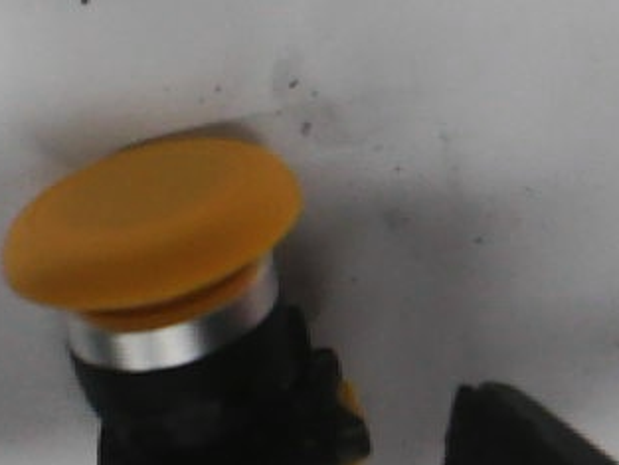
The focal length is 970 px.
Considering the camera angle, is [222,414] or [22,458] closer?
[222,414]

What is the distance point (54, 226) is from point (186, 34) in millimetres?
33

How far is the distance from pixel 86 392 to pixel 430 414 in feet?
0.19

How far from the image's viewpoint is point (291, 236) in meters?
0.14

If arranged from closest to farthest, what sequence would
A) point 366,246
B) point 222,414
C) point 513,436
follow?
point 513,436, point 222,414, point 366,246

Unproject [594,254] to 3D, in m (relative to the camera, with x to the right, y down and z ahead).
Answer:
(0.042, 0.003, 0.150)

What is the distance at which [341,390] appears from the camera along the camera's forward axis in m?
0.14

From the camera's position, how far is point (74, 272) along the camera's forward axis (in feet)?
0.37

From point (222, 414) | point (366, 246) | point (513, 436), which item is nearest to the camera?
point (513, 436)

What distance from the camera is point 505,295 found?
0.15 metres

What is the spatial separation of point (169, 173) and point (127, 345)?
2.3 cm

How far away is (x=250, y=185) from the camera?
0.396ft

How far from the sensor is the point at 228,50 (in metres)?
0.13

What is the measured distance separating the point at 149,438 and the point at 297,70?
2.11 inches

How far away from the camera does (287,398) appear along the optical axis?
12.9cm

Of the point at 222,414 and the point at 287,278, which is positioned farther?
the point at 287,278

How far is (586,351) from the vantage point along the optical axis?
15.5cm

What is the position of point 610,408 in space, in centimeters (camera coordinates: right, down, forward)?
(4.6, 2.7, 15.9)

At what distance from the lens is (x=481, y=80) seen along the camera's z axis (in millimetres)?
139

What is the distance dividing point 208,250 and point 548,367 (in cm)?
6.7

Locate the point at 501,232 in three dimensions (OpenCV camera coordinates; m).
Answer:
(0.028, 0.000, 0.147)
